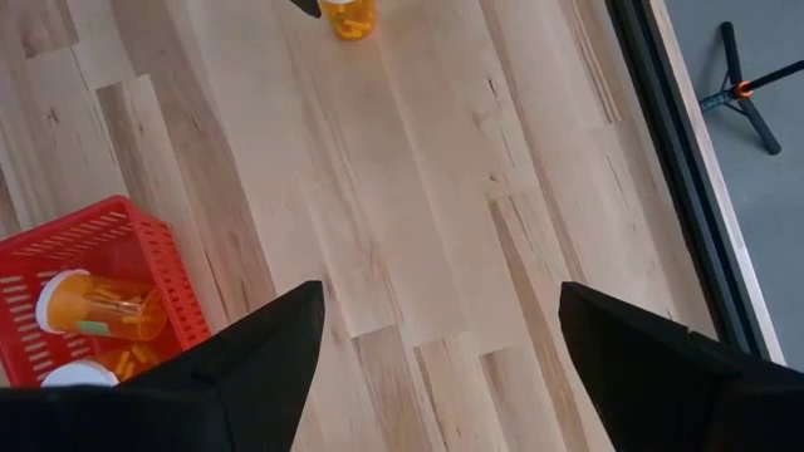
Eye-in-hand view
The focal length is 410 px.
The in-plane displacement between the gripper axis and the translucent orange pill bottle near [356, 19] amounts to 5.0 cm left and 9.5 cm up.
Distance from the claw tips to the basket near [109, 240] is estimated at 31.5 cm.
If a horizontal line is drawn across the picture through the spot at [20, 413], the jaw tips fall above it.
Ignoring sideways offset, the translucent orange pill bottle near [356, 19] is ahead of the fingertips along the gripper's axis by 24.7 cm.
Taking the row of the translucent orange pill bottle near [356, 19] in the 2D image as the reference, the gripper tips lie below it.
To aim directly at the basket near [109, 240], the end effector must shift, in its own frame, down.
